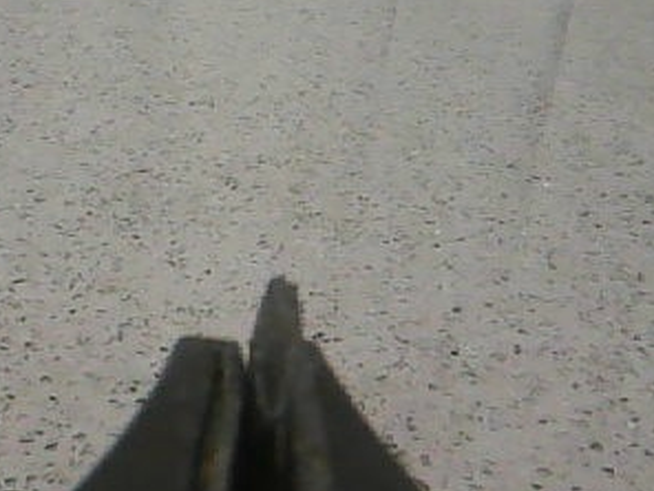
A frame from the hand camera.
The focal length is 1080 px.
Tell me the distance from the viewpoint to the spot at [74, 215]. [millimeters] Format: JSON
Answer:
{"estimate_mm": 308}
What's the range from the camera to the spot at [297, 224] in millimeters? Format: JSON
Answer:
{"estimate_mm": 320}
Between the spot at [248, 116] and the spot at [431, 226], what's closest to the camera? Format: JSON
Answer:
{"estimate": "spot at [431, 226]"}
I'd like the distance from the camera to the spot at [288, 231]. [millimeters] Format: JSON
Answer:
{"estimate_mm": 315}
